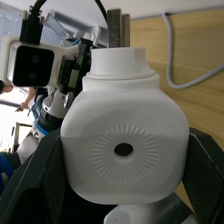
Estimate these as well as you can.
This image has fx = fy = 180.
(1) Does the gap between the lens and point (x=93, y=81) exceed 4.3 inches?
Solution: Nope.
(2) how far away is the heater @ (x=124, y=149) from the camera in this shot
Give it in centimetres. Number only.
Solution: 8
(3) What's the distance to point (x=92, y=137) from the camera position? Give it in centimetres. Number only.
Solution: 8
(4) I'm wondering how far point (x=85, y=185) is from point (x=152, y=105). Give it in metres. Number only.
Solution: 0.05
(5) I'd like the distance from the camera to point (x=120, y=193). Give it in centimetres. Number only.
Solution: 9
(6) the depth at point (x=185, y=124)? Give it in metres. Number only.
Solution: 0.08
